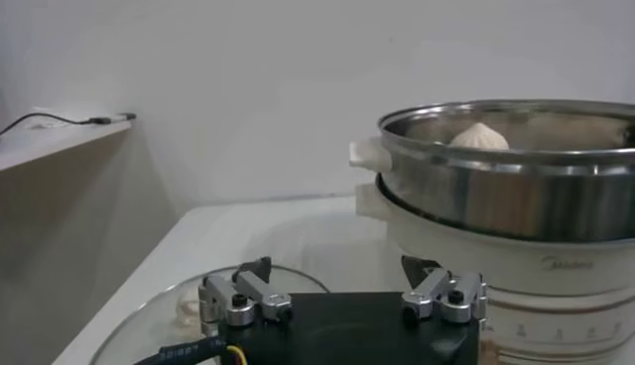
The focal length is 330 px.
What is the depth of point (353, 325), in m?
0.15
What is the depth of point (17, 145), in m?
0.50
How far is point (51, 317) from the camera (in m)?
0.89
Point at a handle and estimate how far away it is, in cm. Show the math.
Position in the image: (369, 156)
Endpoints: (349, 154), (390, 154)
Size in the image = 390 − 349 = 41 px
Real size ≈ 4.5 cm
Distance = focal length × real size ÷ size in the image = 330 × 4.5 ÷ 41 = 36.2 cm
